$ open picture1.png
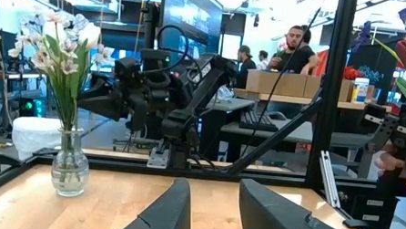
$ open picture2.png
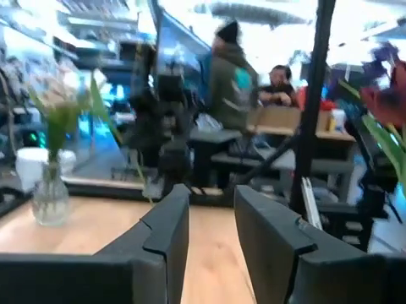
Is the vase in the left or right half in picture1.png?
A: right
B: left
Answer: B
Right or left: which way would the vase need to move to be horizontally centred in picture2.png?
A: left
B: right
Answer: B
